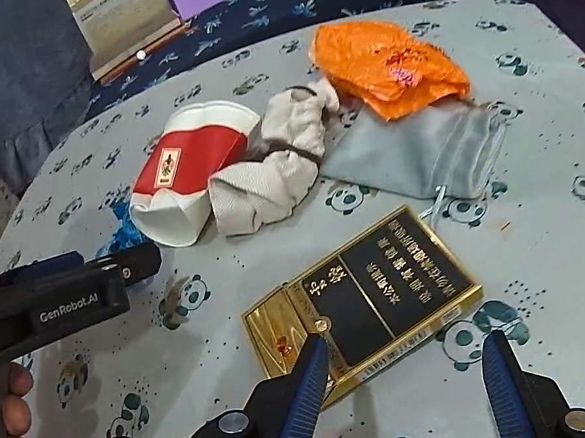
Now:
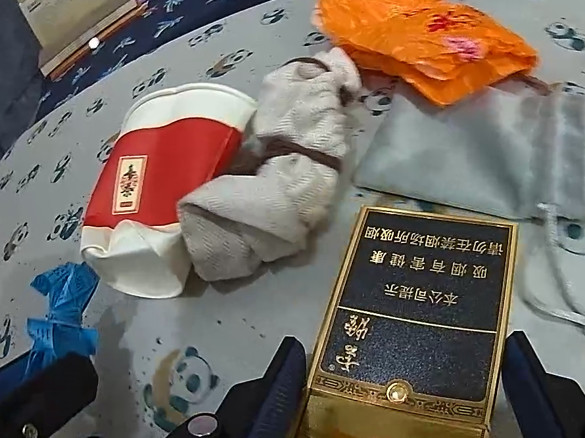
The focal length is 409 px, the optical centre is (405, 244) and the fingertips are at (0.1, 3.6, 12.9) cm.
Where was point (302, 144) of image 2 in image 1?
[293, 144]
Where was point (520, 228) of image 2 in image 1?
[422, 204]
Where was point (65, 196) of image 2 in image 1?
[115, 178]
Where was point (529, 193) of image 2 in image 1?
[431, 179]
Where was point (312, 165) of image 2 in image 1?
[299, 159]
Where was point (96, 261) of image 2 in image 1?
[140, 215]
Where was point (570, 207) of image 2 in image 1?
[456, 189]
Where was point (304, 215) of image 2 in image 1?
[292, 192]
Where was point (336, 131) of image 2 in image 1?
[317, 137]
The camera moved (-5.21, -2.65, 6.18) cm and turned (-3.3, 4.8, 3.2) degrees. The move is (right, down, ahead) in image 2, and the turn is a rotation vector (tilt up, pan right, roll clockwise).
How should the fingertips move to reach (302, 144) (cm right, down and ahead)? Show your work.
Same point in image 1: (293, 144)
Lens distortion: too large to triangulate
Depth by eye ≈ 14.6 cm
Right of the camera ≈ -3.8 cm
Down from the camera ≈ -3.7 cm
Offset = (right, down, depth) - fingertips = (-3.8, -3.7, 14.6) - (0.1, 3.6, 12.9) = (-3.9, -7.3, 1.7) cm
Would the fingertips close on that exact spot? no
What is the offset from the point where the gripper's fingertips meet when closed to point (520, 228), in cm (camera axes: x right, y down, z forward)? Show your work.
Same point in image 1: (422, 204)
Lens distortion: small
Without the rotation = (422, 204) rotated by (3.3, -4.8, -3.2) degrees = (385, 180)
Disparity in x = 385 - 520 = -135 px
Pixels from centre = 385 - 405 = -20 px
Depth = (focal length · move right - pixels from centre · move ahead) / disparity = (409 · (-5.21) - (-20) · 6.18) / (-135) = (-2130.89 - (-123.6)) / (-135) = -2007.29 / (-135) = 14.9 cm
Right of the camera = (x - centre x) · depth / focal length = (520 - 405) · 14.9 / 409 = 4.2 cm
Down from the camera = (y - centre y) · depth / focal length = (228 - 244) · 14.9 / 409 = -0.6 cm
Offset = (right, down, depth) - fingertips = (4.2, -0.6, 14.9) - (0.1, 3.6, 12.9) = (4.1, -4.2, 2.0) cm
Would the fingertips close on that exact spot? no
